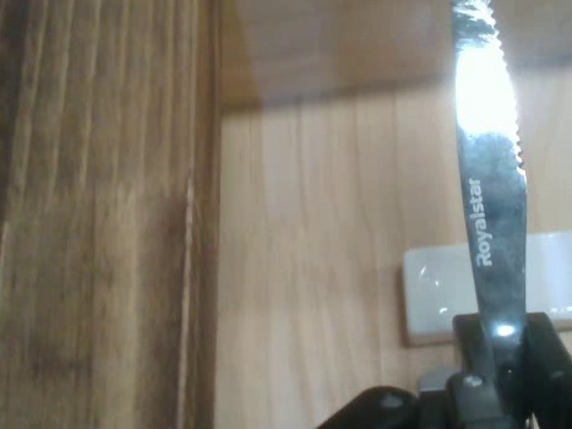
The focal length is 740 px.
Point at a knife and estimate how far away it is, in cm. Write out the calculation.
Location: (488, 128)
Edges: (461, 173), (522, 167)
Span in pixels = sqrt((522 - 461)**2 + (173 - 167)**2) = 61 px
Real span ~ 1.4 cm
Depth = focal length * real span / span in pixels = 740 * 1.4 / 61 = 17.0 cm
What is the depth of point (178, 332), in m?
0.166
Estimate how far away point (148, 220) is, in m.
0.177
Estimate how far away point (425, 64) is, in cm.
28.8
